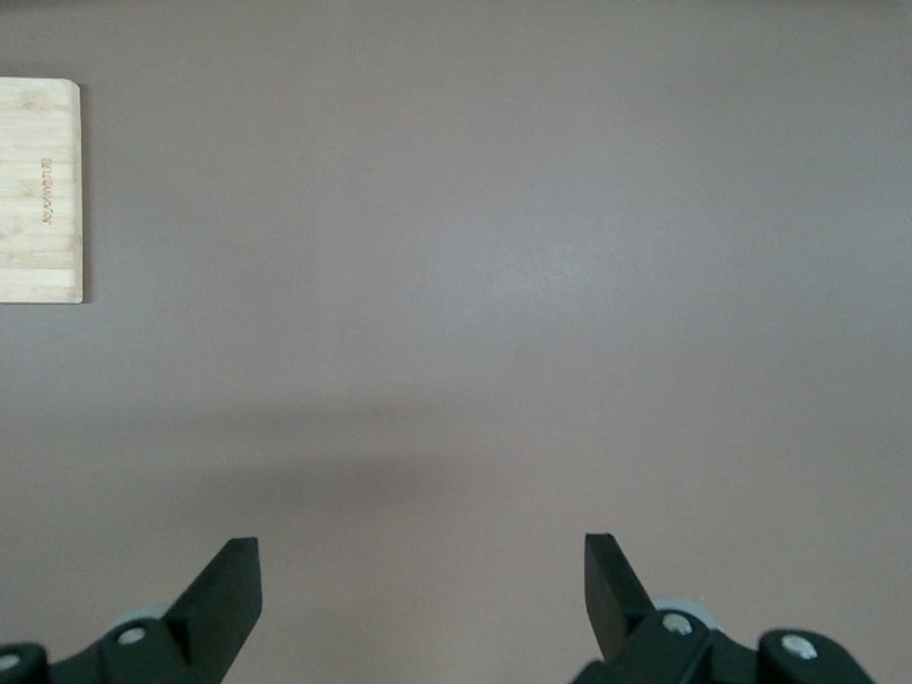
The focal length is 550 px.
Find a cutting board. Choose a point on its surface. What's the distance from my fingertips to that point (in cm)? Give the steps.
Where the fingertips would meet: pixel (423, 545), depth: about 16.4 cm
Cutting board: pixel (39, 107), depth: about 58.2 cm
Forward = object depth - fingertip depth = 58.2 - 16.4 = 41.8 cm
Right of the fingertips: about -43.6 cm
Down from the fingertips: about -31.2 cm
Distance = sqrt(forward^2 + right^2 + down^2) = sqrt(41.8^2 + (-43.6)^2 + (-31.2)^2) = 68.0 cm
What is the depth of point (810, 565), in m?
0.624
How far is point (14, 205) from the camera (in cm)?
58.4
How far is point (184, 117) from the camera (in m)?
0.597
